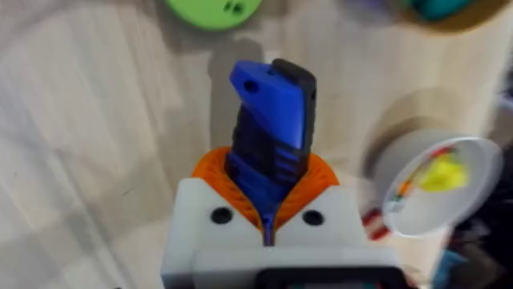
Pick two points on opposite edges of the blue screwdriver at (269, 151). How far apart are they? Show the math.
Physical span ~ 4.5 cm
Edge pixels: (231, 150), (309, 153)
Apparent span = sqrt((309 - 231)**2 + (153 - 150)**2) = 78 px
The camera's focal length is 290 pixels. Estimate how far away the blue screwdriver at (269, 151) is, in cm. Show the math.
Distance from the camera = focal length * physical span / apparent span = 290 * 4.5 / 78 = 16.7 cm
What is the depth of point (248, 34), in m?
0.274
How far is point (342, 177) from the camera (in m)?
0.398
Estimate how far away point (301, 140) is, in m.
0.163
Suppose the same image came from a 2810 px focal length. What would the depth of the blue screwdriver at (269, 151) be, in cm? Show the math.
Distance from the camera = focal length * physical span / apparent span = 2810 * 4.5 / 78 = 162.1 cm
